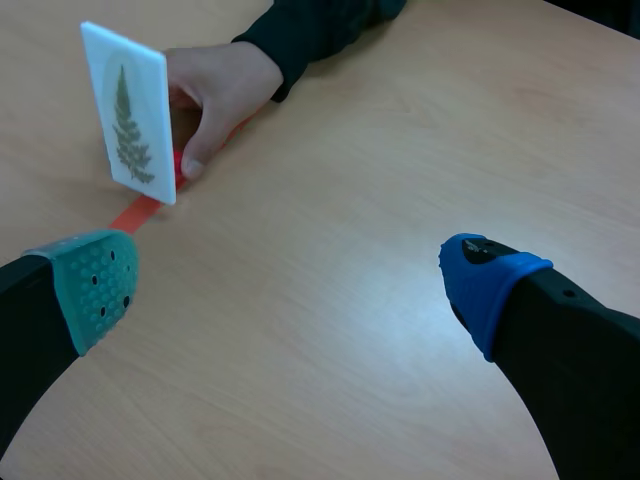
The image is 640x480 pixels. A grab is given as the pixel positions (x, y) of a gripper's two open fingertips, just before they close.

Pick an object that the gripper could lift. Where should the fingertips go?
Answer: [[79, 62], [197, 98]]

